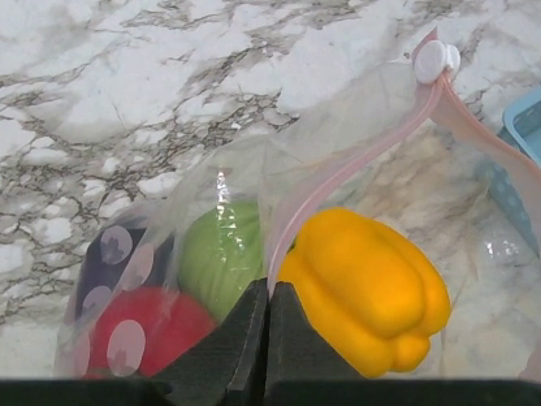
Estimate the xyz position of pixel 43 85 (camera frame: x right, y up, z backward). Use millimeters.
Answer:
(-201, 104, -465)

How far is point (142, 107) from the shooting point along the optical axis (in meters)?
0.462

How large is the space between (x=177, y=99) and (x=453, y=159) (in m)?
0.255

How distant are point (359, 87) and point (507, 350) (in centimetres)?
26.4

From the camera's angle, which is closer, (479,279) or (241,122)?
(479,279)

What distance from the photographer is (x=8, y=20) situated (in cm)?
49.0

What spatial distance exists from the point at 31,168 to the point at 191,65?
16.7 centimetres

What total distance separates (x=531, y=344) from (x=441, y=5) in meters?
0.346

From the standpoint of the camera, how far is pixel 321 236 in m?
0.258

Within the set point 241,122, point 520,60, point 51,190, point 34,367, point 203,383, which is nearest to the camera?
point 203,383

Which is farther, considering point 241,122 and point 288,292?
point 241,122

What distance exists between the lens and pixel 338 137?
1.484 feet

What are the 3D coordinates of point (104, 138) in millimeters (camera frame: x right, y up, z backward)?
(-142, 55, -448)

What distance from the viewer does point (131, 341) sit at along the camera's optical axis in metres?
0.259

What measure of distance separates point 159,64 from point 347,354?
13.58 inches

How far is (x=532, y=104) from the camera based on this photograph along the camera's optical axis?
385mm

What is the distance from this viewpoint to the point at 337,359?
0.283ft

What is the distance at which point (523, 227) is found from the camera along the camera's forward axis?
423 mm

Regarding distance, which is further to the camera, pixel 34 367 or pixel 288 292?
pixel 34 367

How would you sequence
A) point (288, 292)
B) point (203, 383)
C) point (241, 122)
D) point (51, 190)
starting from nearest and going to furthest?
point (203, 383), point (288, 292), point (51, 190), point (241, 122)

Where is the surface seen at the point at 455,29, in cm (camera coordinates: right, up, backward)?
(18.9, 17.7, -51.8)

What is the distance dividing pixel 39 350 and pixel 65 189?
0.130m

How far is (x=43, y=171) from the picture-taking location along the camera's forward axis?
0.433 m
